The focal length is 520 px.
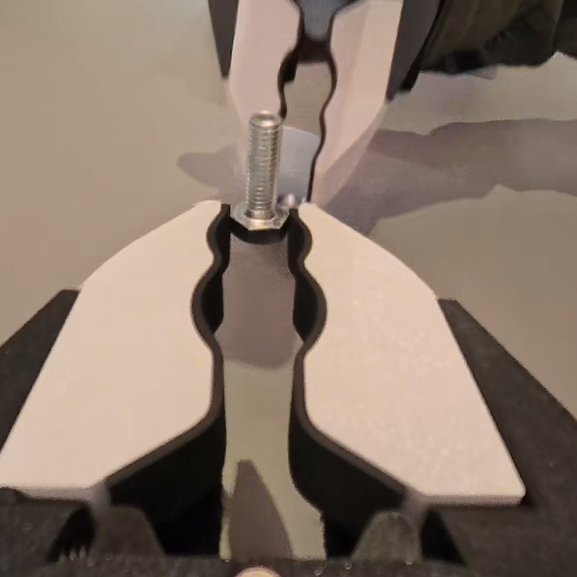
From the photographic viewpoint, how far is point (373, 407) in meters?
0.076

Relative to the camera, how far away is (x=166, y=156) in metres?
0.307

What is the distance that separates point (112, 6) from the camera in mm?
435

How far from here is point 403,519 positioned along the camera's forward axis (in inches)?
2.49

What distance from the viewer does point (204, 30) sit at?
0.435 m

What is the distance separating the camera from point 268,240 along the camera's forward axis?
12.6cm

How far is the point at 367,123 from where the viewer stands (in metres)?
0.210

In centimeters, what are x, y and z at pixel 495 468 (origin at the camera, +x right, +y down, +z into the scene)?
(2.6, 2.2, 7.0)

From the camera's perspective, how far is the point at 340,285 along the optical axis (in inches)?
3.86

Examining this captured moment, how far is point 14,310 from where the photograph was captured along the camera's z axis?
0.217m
